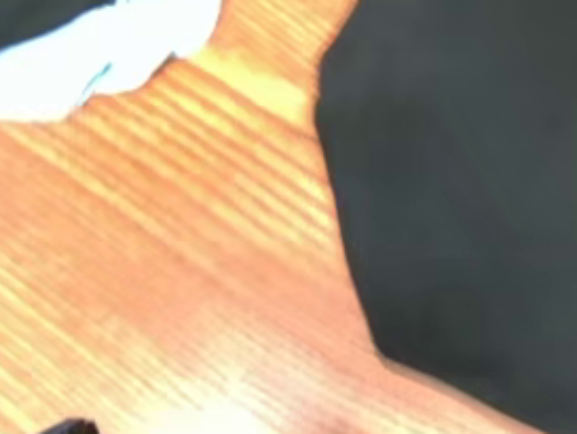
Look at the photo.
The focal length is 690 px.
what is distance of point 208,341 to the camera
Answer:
Approximately 287 mm.
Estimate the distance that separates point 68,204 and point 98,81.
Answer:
Approximately 51 mm.
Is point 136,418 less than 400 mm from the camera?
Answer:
Yes.
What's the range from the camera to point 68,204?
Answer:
Approximately 299 mm.
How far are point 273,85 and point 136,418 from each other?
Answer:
Approximately 145 mm.
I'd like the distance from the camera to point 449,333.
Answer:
Approximately 262 mm.
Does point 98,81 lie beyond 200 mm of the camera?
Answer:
Yes.
